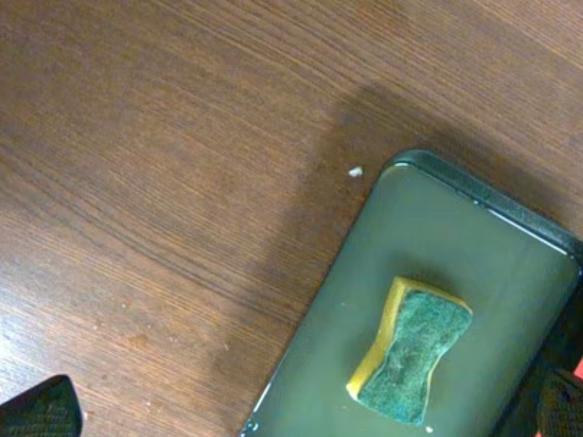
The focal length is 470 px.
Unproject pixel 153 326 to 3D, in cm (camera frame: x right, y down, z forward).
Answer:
(-10.0, 7.9, 34.2)

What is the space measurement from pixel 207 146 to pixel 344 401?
214 millimetres

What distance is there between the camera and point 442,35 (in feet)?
1.091

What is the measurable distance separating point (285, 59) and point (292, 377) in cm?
23.0

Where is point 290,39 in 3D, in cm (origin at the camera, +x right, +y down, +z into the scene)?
(0.0, -12.4, 33.0)

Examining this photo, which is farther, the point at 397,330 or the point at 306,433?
the point at 306,433

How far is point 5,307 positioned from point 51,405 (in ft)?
0.984

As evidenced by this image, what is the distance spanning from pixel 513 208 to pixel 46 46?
13.43 inches

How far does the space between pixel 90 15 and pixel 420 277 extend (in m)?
0.295

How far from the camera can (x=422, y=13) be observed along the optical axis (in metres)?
0.331

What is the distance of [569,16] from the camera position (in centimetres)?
33.4

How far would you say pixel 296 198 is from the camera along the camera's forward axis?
0.338 meters

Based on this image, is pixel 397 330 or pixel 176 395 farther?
pixel 176 395

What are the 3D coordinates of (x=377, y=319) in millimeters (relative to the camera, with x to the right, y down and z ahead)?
(64, 75, 344)

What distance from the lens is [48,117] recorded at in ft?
1.082

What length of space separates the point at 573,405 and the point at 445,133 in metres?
0.280

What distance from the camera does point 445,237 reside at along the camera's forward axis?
0.340m

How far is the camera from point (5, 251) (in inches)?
13.22

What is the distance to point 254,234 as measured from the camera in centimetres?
33.9

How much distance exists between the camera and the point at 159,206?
0.336 meters
